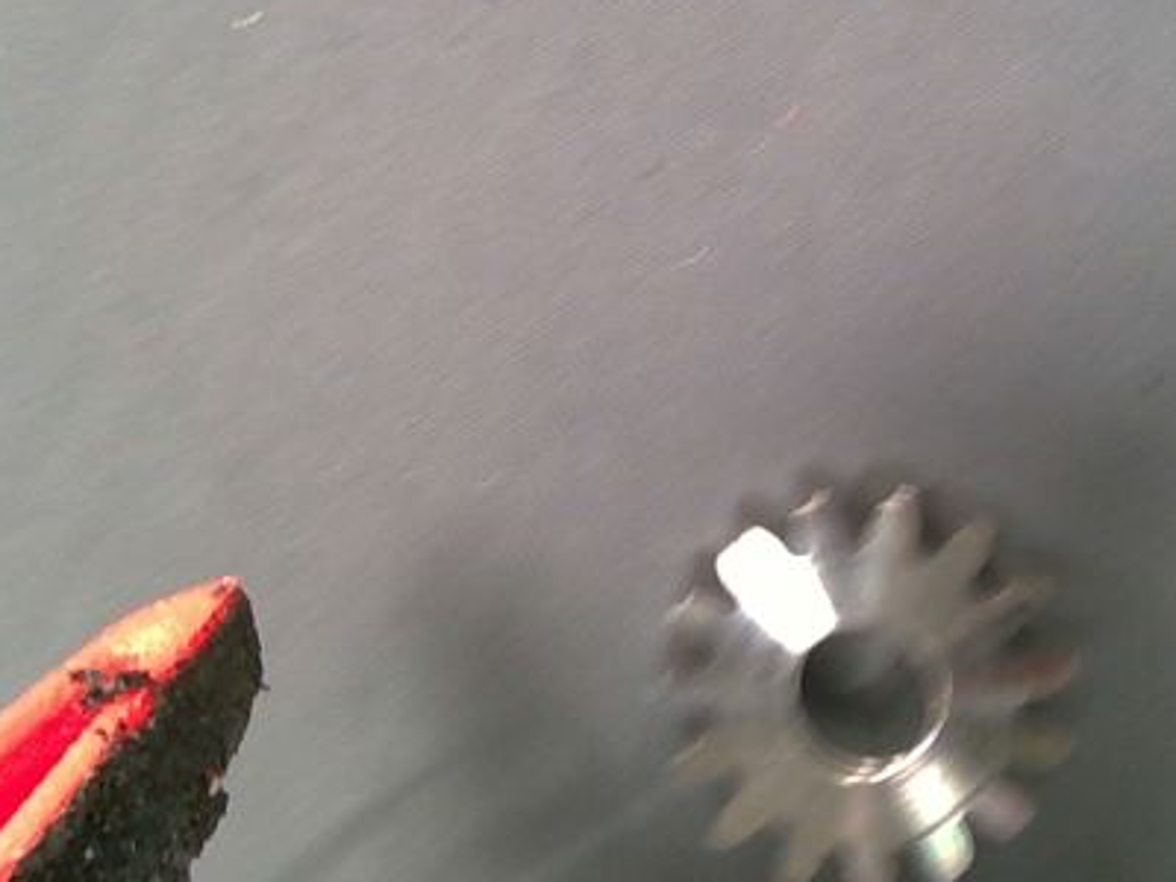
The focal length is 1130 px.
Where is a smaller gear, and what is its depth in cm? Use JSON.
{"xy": [859, 680], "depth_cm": 12.8}
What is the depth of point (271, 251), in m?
0.138
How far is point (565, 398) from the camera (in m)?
0.138
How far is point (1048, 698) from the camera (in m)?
0.136
